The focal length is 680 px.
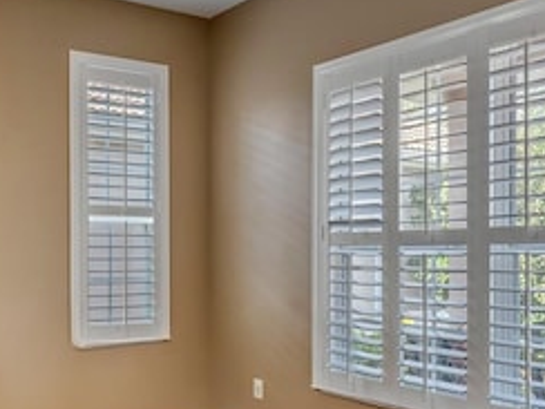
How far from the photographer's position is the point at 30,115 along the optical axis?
3.79 meters

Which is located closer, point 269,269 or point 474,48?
point 474,48

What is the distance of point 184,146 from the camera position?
4542 mm

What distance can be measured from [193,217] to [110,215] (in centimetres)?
66

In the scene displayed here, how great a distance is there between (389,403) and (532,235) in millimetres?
1071

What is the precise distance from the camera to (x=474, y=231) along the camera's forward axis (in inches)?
127

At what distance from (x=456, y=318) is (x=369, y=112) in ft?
3.65

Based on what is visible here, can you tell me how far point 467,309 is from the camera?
3.22 metres

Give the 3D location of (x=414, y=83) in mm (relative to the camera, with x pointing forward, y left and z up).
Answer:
(3502, -622, 552)

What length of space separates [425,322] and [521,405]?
54 centimetres

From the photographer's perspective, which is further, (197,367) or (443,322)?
(197,367)

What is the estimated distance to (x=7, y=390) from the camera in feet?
11.7

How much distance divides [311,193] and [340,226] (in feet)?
0.96

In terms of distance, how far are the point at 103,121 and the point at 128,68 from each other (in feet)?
1.31

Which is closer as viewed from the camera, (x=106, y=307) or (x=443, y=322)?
(x=443, y=322)

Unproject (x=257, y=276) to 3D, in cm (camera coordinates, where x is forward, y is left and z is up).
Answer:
(428, 11, -45)

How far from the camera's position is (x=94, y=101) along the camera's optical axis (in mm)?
4076

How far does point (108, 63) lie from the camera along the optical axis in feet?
13.6

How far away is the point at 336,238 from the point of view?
3827 millimetres

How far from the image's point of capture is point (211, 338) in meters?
4.57

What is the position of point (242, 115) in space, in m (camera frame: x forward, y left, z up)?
(4.46, 0.22, 0.56)
